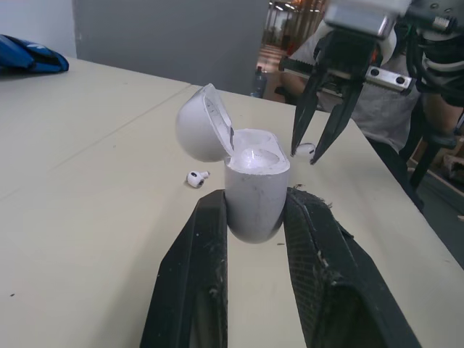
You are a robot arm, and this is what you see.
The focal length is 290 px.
Q: If a radar at the camera scanned the scene, which of the white earbud at pixel <196, 177> or the lid would give the longer echo delay?
A: The white earbud.
Q: Suppose scene points in front of the lens get negative z values. Which object's z is the maximum of the two, the white earbud at pixel <196, 177> or the lid?
A: The lid.
